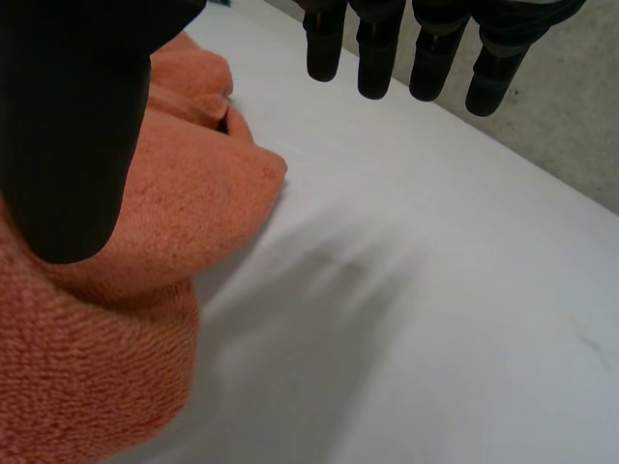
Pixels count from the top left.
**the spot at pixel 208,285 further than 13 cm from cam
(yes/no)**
yes

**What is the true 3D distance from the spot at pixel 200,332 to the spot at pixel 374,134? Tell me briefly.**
Around 34 cm, point to point.

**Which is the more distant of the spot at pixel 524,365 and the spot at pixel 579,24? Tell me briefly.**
It would be the spot at pixel 579,24.

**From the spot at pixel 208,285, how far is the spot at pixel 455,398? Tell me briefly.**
Roughly 15 cm in a straight line.

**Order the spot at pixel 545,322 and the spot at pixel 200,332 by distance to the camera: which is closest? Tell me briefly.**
That would be the spot at pixel 200,332.

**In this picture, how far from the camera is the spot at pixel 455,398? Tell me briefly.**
21 cm or so.

